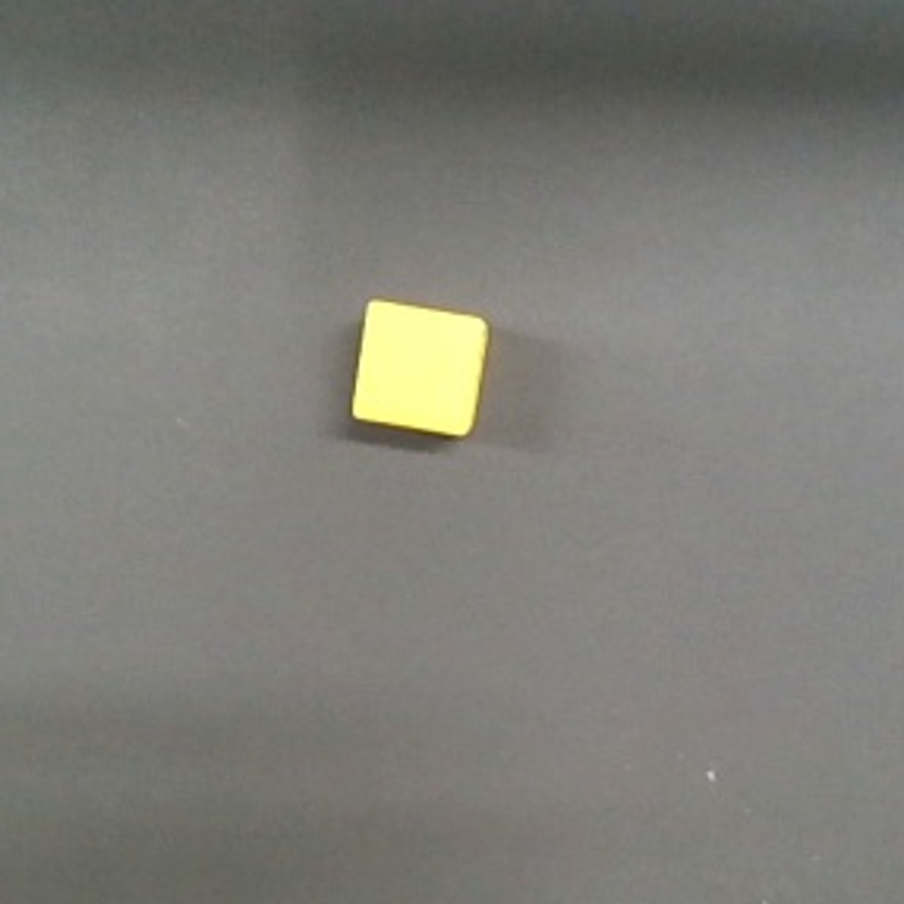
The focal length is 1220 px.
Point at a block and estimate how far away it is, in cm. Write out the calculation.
Location: (420, 354)
Edges: (410, 430), (430, 309)
Apparent span = √((430 − 410)² + (430 − 309)²) = 123 px
Real span ≈ 5.1 cm
Depth = focal length × real span / apparent span = 1220 × 5.1 / 123 = 50.6 cm
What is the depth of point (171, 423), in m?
0.570
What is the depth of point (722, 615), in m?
0.577
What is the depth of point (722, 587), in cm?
57.4
